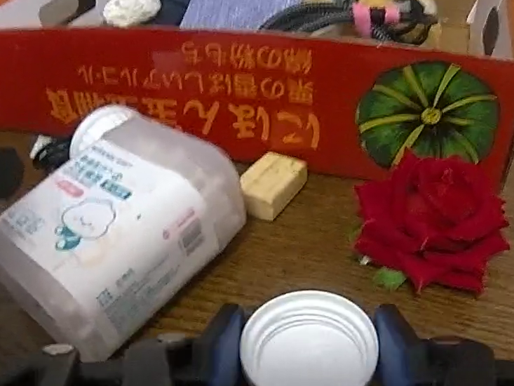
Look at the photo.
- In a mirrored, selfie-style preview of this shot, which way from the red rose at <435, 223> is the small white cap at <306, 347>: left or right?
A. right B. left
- A
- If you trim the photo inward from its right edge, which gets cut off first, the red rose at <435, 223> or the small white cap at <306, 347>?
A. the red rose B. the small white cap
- A
